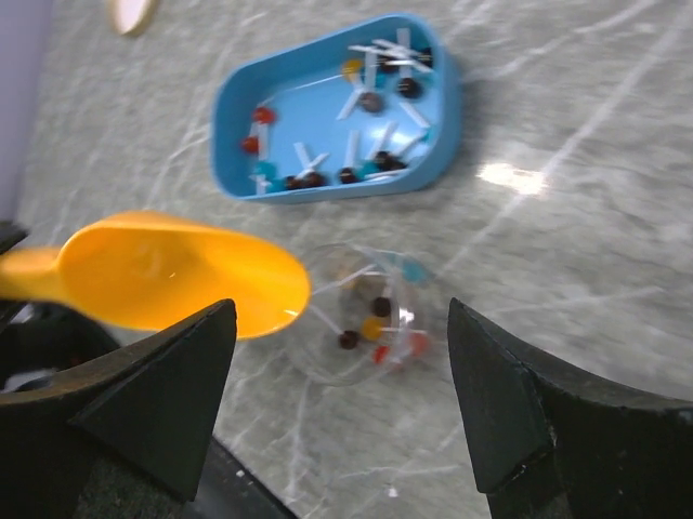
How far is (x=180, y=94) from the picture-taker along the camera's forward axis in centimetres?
42.5

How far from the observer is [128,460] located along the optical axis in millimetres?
81

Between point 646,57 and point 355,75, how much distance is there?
0.558ft

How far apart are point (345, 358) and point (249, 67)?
0.741ft

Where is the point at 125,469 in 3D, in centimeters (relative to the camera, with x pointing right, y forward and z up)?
(-4.3, 8.0, -4.0)

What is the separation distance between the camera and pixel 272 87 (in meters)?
0.339

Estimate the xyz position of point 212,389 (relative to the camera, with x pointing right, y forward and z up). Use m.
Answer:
(-0.042, 0.126, -0.039)

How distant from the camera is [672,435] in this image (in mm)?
46

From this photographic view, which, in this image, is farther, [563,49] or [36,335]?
[36,335]

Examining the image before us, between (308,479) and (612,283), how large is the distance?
25.7 centimetres

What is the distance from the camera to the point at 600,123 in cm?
22.7

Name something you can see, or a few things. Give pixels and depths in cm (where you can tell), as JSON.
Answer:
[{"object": "small clear jar", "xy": [326, 358]}, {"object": "candies", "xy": [363, 103], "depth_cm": 28.8}, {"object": "blue tray", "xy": [432, 162], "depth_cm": 24.7}]

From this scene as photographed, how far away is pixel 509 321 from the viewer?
251 mm

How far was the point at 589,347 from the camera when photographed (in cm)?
22.8

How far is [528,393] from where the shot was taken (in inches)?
3.08

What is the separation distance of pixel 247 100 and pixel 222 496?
344mm

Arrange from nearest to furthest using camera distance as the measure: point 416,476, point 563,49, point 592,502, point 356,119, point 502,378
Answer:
point 592,502 → point 502,378 → point 563,49 → point 416,476 → point 356,119

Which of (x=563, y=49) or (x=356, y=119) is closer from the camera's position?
(x=563, y=49)
